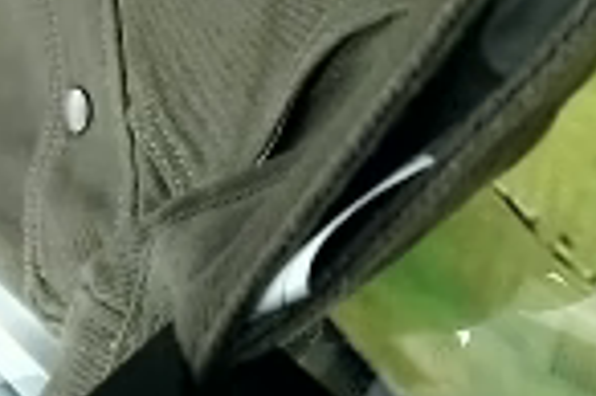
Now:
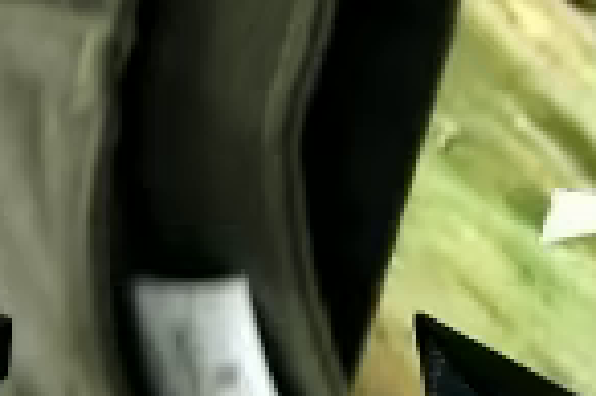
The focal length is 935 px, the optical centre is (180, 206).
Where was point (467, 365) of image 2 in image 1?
on the gripper
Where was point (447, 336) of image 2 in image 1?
on the gripper
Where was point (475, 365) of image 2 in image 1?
on the gripper
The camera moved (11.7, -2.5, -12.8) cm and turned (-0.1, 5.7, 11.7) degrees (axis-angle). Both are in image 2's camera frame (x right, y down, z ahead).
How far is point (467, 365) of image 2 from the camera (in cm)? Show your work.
Match in image 1: it moves with the camera, so can't triangulate
Depth by eye ~ 14.4 cm
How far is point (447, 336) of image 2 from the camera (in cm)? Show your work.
Match in image 1: it moves with the camera, so can't triangulate
Depth by eye ~ 15.6 cm
